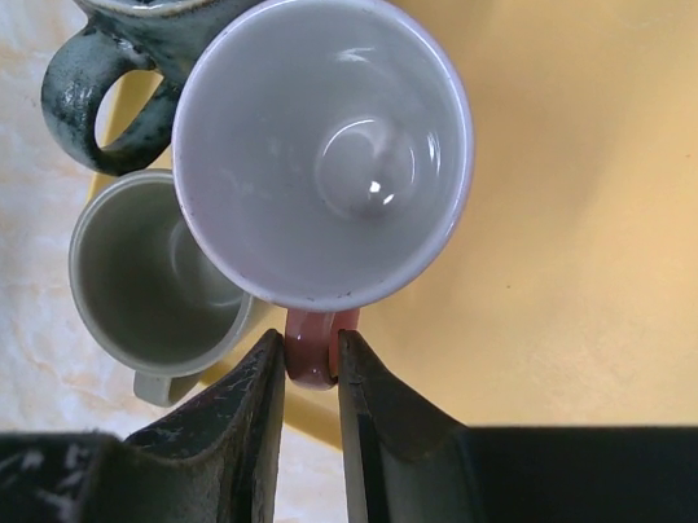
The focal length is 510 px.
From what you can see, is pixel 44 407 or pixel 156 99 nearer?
pixel 156 99

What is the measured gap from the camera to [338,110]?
128mm

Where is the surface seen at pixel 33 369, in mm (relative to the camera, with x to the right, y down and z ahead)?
(-154, 53, 238)

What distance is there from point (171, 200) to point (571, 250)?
145mm

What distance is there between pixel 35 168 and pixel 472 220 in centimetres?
19.3

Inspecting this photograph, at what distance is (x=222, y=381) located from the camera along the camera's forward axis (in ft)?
0.34

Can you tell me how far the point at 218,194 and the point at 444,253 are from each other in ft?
0.33

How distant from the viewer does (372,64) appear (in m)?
0.12

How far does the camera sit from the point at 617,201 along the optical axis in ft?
0.60

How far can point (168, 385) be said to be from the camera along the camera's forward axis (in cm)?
17.1

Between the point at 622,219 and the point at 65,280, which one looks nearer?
the point at 622,219

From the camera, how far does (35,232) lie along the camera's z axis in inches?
8.96

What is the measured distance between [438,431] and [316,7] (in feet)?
0.28

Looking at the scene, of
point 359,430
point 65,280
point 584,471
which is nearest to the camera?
point 584,471

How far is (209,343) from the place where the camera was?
17.3cm

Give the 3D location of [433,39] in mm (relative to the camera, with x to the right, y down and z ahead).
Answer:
(17, -44, 102)

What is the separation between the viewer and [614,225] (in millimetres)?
183

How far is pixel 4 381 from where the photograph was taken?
0.24 metres

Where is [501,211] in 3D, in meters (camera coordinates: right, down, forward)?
(0.056, -0.018, 0.189)

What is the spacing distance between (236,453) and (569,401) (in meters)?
0.16

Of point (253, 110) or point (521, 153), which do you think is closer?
point (253, 110)

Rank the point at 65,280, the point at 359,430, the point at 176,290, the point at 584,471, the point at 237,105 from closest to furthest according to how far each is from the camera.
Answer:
the point at 584,471 → the point at 359,430 → the point at 237,105 → the point at 176,290 → the point at 65,280

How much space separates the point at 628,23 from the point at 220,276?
17.3 centimetres
